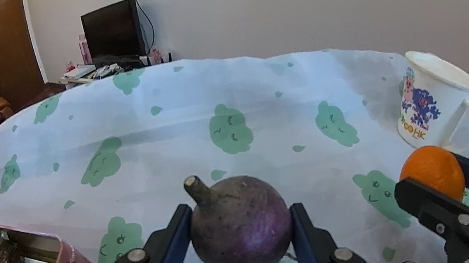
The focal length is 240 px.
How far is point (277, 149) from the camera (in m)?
0.234
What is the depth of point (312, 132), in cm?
25.3
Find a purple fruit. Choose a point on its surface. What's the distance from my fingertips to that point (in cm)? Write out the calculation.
Where the fingertips would meet: at (240, 211), depth ≈ 13.1 cm
Purple fruit: at (241, 226), depth ≈ 9.1 cm
Ahead = object depth − fingertip depth = 9.1 − 13.1 = -4.0 cm
Right of the fingertips ≈ 0.1 cm
Down from the fingertips ≈ -0.4 cm
Total distance = √(ahead² + right² + down²) = √((-4.0)² + 0.1² + (-0.4)²) = 4.0 cm
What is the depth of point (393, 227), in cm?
14.8
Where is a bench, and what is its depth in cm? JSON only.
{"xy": [177, 125], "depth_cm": 25.3}
